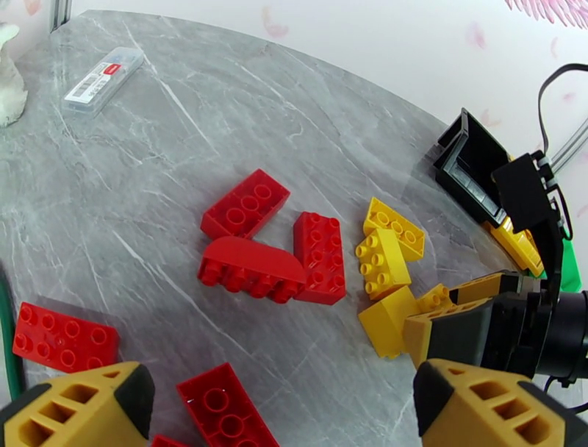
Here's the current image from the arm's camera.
> Could you estimate how far the spot at (162,335) is from the camera in centimetres?
About 16.3cm from the camera.
> What distance separates the spot at (160,399) from the camera in centimetres?
Depth: 14.2cm.
> How far back from the lens is the spot at (447,125) in centimetres?
Looks like 55.4cm.
> Find the distance between the spot at (41,268) and the camera. In centimetres, please.
About 14.8cm from the camera.
> How far back from the lens is the spot at (278,88) in centimetres?
35.6cm or so.
